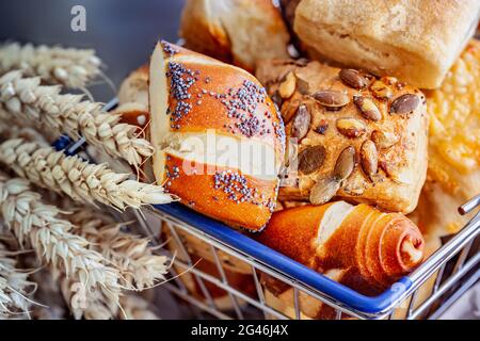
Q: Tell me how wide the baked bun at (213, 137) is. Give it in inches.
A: 2.1 inches.
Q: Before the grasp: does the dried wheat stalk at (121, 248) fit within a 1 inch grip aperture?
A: Yes.
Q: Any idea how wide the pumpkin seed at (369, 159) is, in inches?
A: 0.3 inches.
